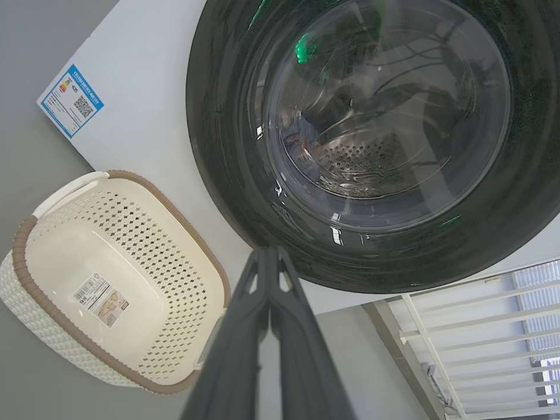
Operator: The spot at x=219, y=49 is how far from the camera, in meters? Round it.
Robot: Maybe 0.31 m.
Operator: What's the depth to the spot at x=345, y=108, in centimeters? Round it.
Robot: Close to 37 cm.
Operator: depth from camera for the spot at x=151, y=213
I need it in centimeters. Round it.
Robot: Approximately 46 cm.
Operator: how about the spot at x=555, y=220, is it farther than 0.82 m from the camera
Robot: no
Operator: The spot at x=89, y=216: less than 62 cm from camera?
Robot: yes
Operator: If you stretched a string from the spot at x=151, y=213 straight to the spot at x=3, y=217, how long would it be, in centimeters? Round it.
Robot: Roughly 19 cm in a straight line.
